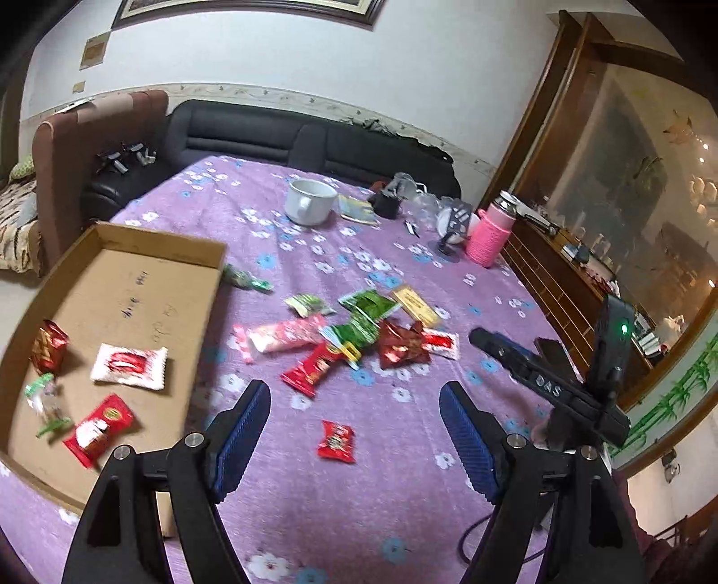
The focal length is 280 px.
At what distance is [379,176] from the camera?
1.437 m

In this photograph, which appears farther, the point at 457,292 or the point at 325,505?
the point at 457,292

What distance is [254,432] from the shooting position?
0.290 feet

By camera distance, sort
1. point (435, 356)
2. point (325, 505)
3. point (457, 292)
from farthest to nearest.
point (457, 292) > point (435, 356) > point (325, 505)

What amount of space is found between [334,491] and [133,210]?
48.6 centimetres

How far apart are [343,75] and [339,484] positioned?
1836 millimetres

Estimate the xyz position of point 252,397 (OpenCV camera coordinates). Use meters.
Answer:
(-0.038, 0.033, 0.096)

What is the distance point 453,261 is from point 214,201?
502 millimetres

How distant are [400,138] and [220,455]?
177.2 cm

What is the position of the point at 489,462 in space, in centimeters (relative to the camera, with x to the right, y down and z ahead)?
(3.8, 4.3, 6.2)

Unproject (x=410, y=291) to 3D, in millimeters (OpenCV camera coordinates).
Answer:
(82, -26, 397)

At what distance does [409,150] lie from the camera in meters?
1.410

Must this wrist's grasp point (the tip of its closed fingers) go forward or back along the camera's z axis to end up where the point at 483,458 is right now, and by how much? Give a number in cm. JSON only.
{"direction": "back", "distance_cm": 6.6}

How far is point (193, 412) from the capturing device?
0.186 metres

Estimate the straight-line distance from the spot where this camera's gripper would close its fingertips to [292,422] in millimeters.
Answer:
116

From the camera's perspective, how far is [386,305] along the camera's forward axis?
0.330 metres

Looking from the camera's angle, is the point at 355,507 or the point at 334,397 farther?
the point at 334,397

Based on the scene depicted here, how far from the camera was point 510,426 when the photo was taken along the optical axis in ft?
0.928

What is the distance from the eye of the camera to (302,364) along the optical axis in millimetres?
245

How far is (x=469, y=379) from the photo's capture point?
0.323 metres

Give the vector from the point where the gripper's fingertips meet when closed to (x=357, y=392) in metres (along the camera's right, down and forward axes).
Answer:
(0.003, 0.046, 0.130)

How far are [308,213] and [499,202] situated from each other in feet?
1.379

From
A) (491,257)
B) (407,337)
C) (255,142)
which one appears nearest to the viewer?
(407,337)

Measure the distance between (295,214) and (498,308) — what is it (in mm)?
410

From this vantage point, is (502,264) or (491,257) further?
(502,264)

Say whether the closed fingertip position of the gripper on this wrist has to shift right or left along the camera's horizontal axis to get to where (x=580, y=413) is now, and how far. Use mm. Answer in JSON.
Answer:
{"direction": "right", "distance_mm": 166}

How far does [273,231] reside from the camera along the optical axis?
40.5 cm
